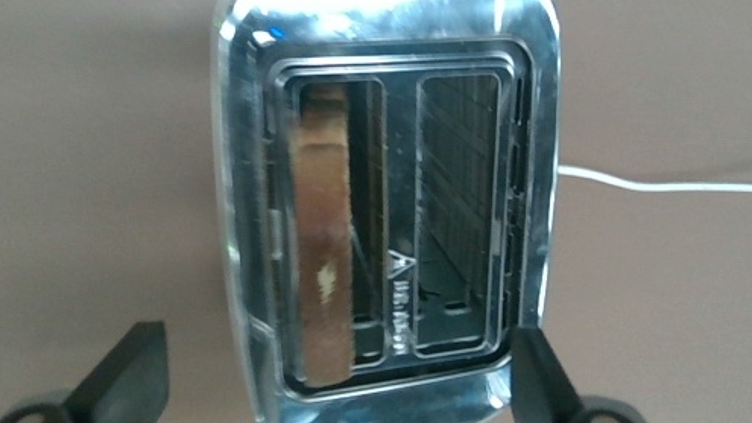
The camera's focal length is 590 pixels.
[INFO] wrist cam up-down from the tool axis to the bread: up: 0.013 meters
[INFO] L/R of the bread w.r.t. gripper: left
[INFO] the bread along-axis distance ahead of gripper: 0.062 meters
